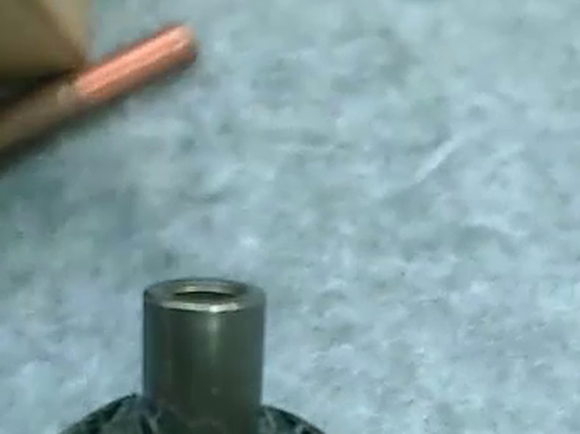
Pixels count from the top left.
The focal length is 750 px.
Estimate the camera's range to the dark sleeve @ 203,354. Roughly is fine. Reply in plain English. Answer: Looks like 10 cm.
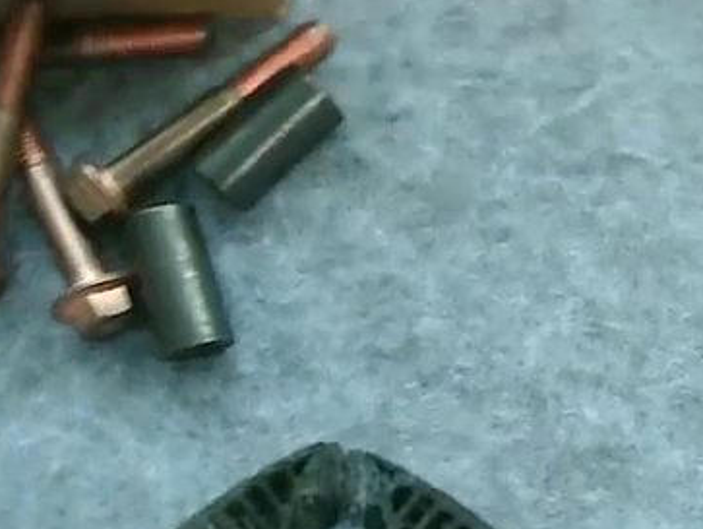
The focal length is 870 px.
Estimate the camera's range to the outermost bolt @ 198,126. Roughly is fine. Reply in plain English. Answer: Looks like 21 cm.
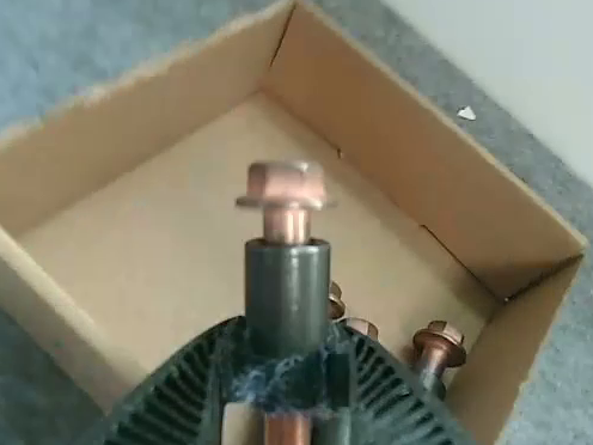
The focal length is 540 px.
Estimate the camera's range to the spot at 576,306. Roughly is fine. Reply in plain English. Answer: Looks like 26 cm.
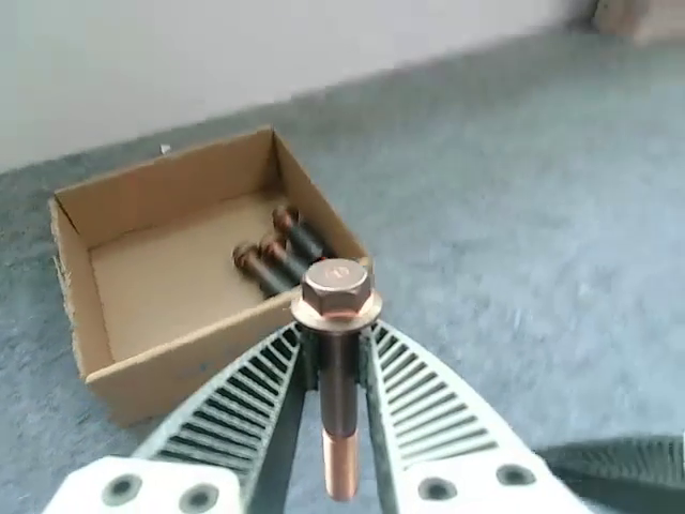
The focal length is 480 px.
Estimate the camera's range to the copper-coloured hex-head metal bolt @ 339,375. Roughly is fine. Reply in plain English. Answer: Looks like 12 cm.
